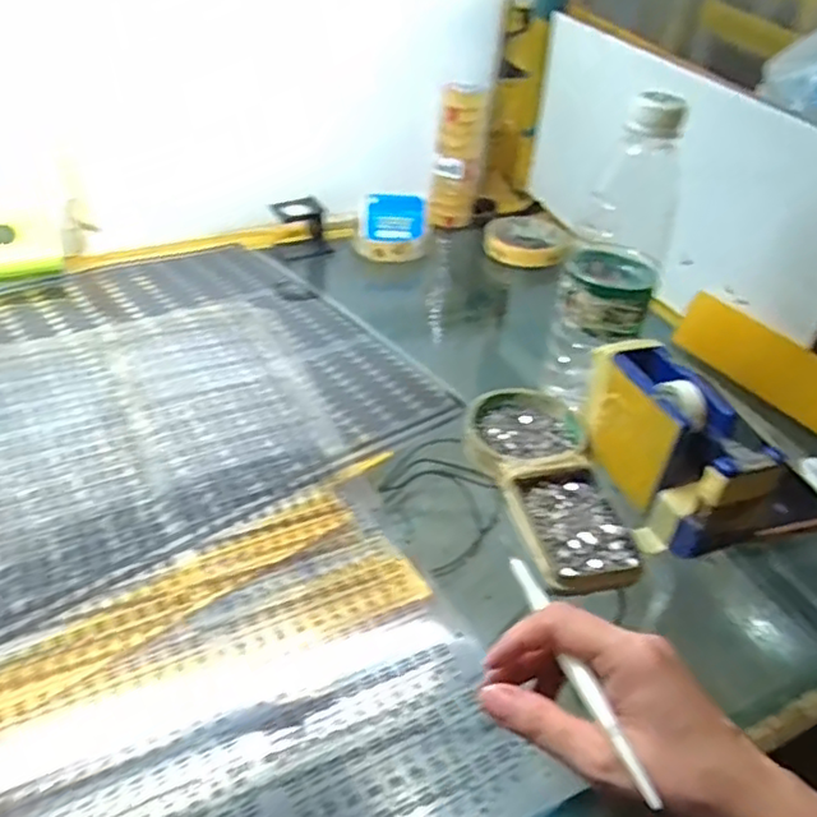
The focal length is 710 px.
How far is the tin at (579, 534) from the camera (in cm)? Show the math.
Edge pixels: (540, 463), (604, 591)
Actual size ≈ 8.8 cm
Size in the image = √((604 − 540)² + (591 − 463)²) = 143 px
Distance from the camera = focal length × actual size ÷ size in the image = 710 × 8.8 ÷ 143 = 43.7 cm
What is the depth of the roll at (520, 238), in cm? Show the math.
Edge pixels: (482, 241), (568, 241)
Actual size ≈ 9.2 cm
Size in the image = 568 − 482 = 86 px
Distance from the camera = focal length × actual size ÷ size in the image = 710 × 9.2 ÷ 86 = 76.0 cm
